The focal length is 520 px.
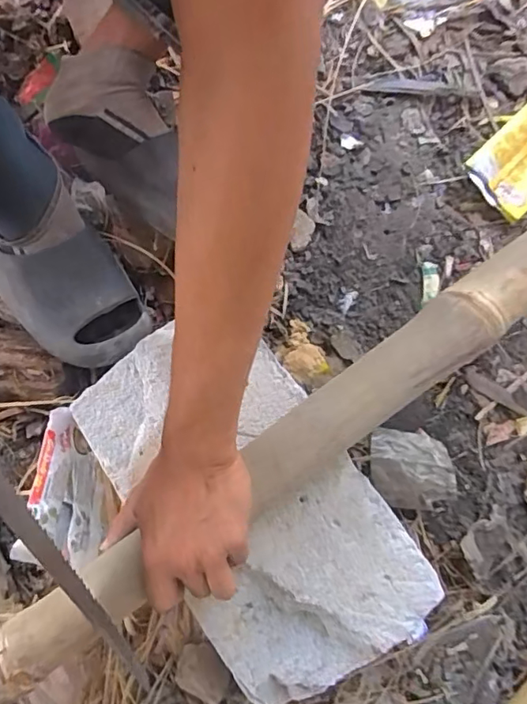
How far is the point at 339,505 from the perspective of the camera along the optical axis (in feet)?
1.60

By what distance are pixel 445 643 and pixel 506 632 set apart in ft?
0.21

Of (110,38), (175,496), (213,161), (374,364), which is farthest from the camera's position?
(110,38)

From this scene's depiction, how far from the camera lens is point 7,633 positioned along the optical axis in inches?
15.35

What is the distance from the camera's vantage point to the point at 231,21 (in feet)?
0.81

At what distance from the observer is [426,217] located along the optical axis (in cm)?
67.6

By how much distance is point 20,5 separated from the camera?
61.5cm

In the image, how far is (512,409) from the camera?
649mm

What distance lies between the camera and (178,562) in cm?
38.2

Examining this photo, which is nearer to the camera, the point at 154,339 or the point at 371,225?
the point at 154,339

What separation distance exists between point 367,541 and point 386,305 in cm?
27.9

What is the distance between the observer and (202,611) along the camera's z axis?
0.46m

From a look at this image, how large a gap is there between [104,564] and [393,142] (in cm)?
57.9

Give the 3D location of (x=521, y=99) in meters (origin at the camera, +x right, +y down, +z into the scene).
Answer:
(0.295, -0.304, 0.706)

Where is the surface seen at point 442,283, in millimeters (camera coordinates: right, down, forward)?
(193, -78, 654)

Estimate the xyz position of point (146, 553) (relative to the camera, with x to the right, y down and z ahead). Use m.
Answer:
(-0.093, 0.154, 0.387)

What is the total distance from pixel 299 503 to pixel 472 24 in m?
0.61

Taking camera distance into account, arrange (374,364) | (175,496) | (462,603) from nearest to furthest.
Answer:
(175,496) < (374,364) < (462,603)

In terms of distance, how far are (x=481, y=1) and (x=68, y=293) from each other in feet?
2.00

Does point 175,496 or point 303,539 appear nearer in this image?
point 175,496

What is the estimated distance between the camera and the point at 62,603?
15.90 inches

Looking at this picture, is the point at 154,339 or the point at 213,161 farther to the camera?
the point at 154,339

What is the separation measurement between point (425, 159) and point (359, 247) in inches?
5.59
